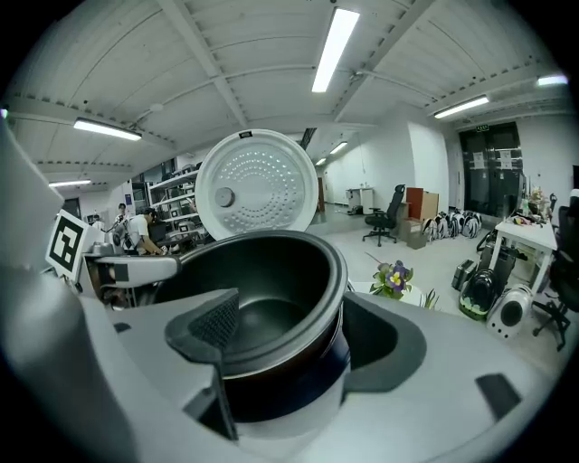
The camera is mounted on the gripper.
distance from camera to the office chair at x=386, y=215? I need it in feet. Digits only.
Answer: 7.6
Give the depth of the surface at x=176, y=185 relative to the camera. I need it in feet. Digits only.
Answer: 9.1
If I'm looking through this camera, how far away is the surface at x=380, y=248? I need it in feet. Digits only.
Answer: 6.9
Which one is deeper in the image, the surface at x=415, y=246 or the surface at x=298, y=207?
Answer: surface at x=415, y=246
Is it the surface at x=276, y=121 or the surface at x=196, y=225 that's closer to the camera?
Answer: surface at x=276, y=121
